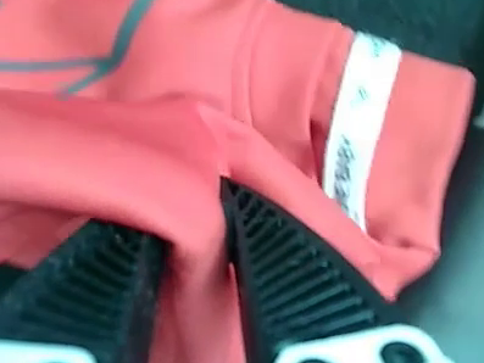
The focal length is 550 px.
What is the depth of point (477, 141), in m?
0.15
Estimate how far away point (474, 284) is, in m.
0.14
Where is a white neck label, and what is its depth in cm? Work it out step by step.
Position in the image: (360, 121)
Edge pixels: (330, 125), (379, 135)
Size in pixels = √((379 - 330)² + (135 - 125)²) = 50 px
Actual size ≈ 1.3 cm
Depth = focal length × actual size / size in pixels = 550 × 1.3 / 50 = 14.3 cm
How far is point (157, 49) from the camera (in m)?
0.14
